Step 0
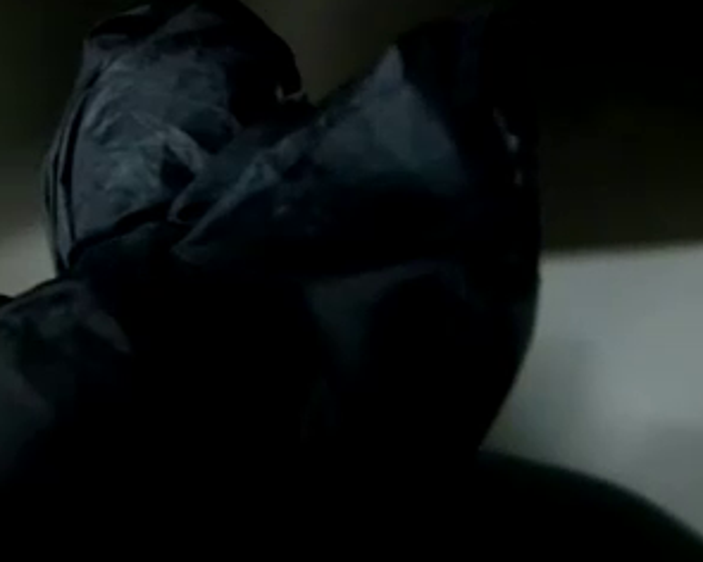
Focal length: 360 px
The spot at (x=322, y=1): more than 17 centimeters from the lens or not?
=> yes
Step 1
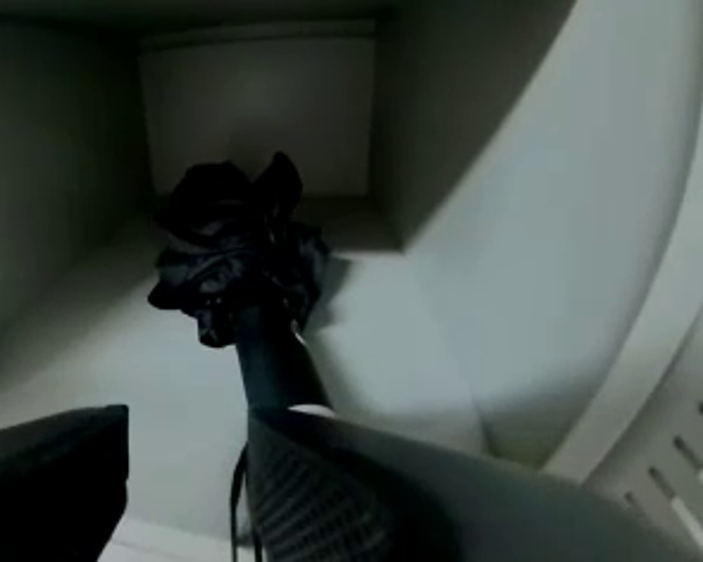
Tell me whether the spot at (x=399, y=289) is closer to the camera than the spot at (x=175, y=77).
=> yes
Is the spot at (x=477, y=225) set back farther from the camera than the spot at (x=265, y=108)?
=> no
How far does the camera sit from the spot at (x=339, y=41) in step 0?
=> ~30 centimeters
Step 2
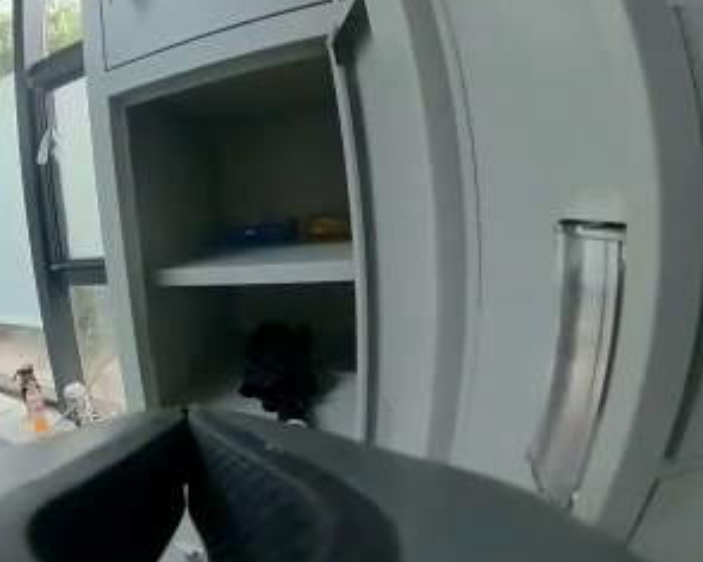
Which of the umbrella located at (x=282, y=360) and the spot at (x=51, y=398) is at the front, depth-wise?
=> the umbrella located at (x=282, y=360)
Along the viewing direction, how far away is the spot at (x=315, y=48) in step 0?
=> ~30 centimeters
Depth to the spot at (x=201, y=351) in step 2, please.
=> ~55 centimeters
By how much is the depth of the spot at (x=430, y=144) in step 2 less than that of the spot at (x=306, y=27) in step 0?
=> 11 centimeters
